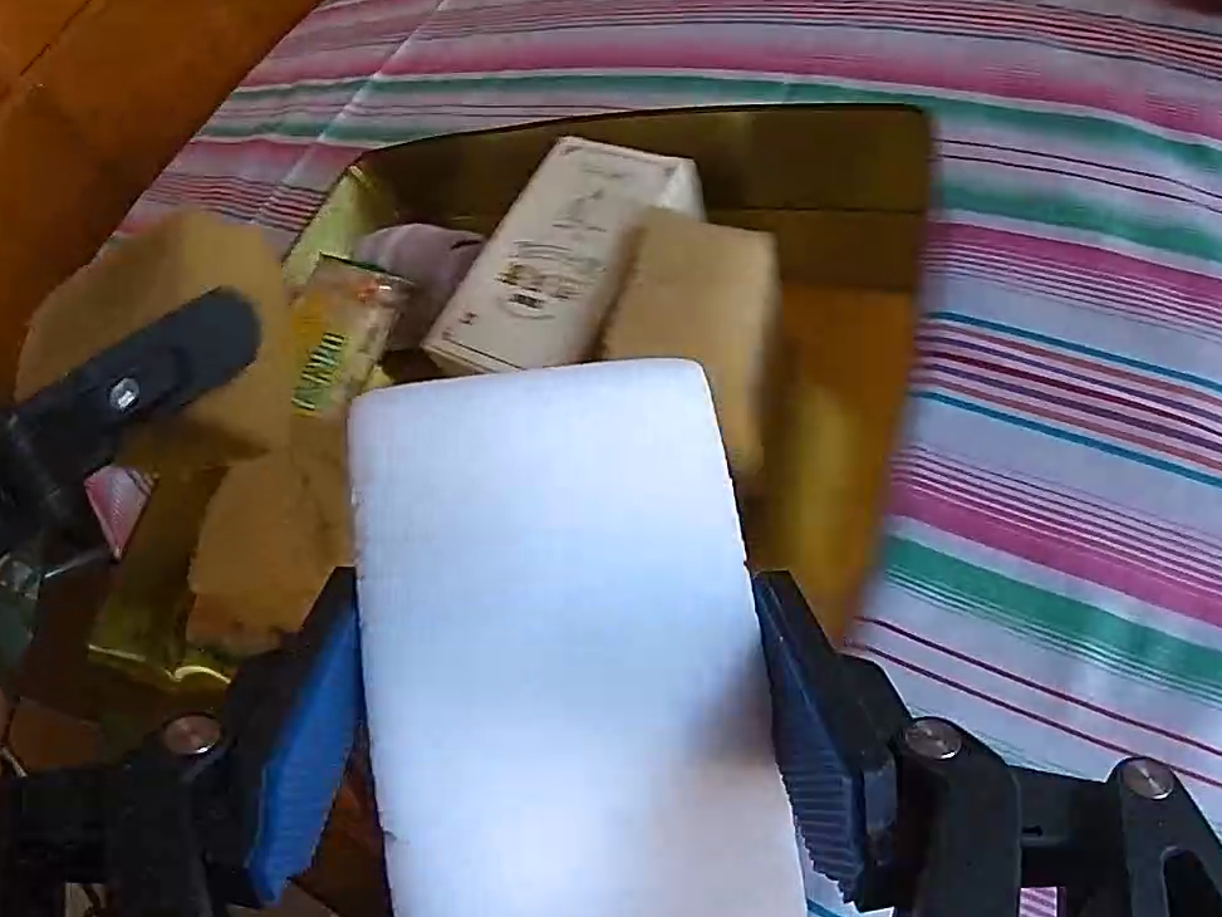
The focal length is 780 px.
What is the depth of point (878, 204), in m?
0.26
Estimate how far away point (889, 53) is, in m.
0.30
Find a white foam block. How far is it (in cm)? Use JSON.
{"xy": [564, 570], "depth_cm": 11.0}
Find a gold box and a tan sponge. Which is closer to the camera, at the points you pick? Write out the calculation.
Gold box: pixel (815, 156), depth: about 25.1 cm
Tan sponge: pixel (702, 307), depth: about 20.7 cm
Comparison: 20.7 < 25.1
Answer: tan sponge
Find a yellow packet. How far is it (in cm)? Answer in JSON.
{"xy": [344, 332], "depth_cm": 29.0}
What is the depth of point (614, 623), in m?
0.11
